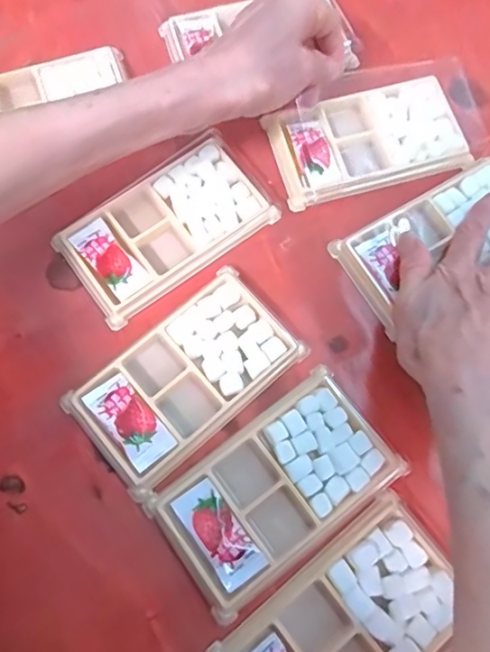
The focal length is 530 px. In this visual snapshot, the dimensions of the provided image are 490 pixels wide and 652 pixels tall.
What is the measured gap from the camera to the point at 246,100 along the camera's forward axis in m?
0.282

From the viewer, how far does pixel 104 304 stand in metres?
0.340

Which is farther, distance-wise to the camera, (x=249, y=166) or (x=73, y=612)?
(x=249, y=166)

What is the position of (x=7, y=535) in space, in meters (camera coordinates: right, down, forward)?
(-0.139, 0.123, 0.312)

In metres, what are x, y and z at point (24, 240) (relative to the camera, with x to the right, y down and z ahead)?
(-0.151, -0.059, 0.360)

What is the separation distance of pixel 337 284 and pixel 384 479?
0.421ft

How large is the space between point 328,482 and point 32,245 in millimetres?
248

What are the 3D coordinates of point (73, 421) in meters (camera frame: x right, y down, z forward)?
(-0.106, 0.059, 0.328)

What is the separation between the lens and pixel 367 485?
30.8 centimetres

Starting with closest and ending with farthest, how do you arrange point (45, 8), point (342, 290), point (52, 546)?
point (52, 546)
point (342, 290)
point (45, 8)

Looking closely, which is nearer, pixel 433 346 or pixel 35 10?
pixel 433 346

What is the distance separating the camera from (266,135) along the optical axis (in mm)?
386

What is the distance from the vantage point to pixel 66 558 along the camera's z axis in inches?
12.19

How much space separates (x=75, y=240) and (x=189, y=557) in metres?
0.210

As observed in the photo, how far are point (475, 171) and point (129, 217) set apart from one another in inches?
9.56

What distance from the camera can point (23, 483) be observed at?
0.318 m

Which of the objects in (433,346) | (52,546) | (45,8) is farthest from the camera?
(45,8)

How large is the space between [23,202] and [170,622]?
0.243 m

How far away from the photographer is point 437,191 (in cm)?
36.4

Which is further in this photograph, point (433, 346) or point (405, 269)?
point (405, 269)

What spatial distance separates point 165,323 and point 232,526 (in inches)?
5.01

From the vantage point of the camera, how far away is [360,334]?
0.346m

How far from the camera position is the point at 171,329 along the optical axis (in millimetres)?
334
